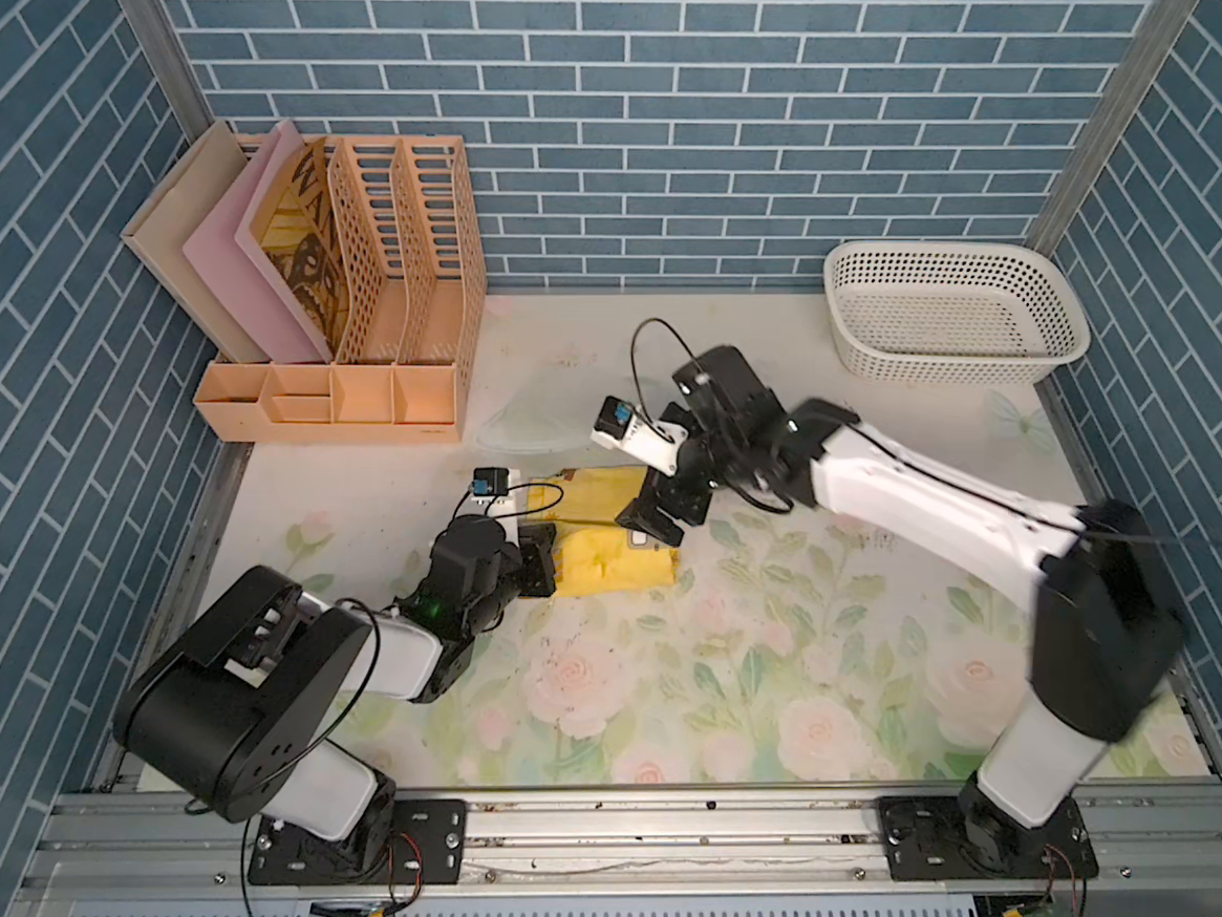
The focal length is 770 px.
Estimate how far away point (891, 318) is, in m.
1.198
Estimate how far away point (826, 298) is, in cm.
112.1
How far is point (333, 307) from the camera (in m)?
1.061
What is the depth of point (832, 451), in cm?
59.5
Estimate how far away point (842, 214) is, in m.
1.160
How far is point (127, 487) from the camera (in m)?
0.879
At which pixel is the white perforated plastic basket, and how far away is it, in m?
(917, 308), 1.215 m
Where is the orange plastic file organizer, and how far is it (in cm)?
(409, 359), 108.5 cm
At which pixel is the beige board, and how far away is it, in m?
(159, 233), 0.883 m
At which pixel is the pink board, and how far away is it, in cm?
(232, 251), 87.7 cm
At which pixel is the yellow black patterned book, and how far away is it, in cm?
(299, 226), 100.6 cm
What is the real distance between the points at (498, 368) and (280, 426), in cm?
30.4
